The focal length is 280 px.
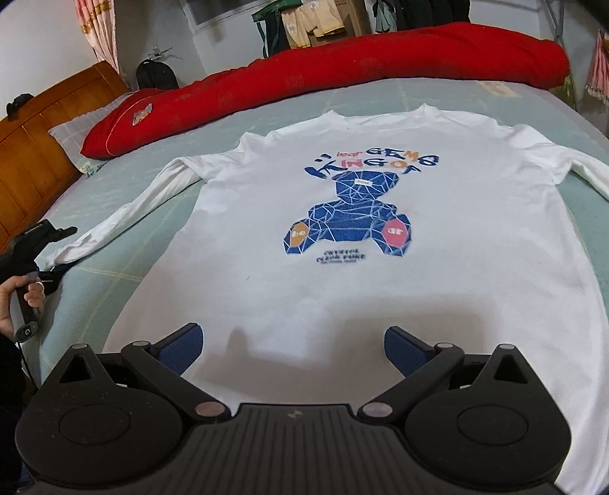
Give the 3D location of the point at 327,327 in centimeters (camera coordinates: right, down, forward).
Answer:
(2.0, 4.1, 17.7)

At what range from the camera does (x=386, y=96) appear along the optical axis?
48.5 centimetres

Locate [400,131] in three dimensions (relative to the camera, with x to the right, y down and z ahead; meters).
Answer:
(0.138, -0.173, 0.329)

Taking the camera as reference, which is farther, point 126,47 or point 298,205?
point 126,47

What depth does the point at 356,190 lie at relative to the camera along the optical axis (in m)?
0.263

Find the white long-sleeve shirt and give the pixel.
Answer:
[343, 236]

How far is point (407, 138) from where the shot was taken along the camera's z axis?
12.33 inches

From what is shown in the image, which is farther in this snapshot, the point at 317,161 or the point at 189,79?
the point at 189,79

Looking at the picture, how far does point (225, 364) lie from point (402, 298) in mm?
126

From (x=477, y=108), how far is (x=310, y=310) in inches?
18.60

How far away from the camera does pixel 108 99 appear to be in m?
1.208

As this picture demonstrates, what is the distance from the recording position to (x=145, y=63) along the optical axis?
144.8cm

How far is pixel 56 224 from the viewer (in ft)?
2.089

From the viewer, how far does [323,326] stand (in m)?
0.179

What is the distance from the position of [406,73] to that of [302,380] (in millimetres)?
715

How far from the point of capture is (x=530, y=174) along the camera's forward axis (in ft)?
0.697

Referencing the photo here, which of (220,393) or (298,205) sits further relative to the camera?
(298,205)

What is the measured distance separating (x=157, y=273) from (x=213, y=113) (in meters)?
0.634

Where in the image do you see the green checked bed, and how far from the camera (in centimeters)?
(126, 267), 30.7 centimeters
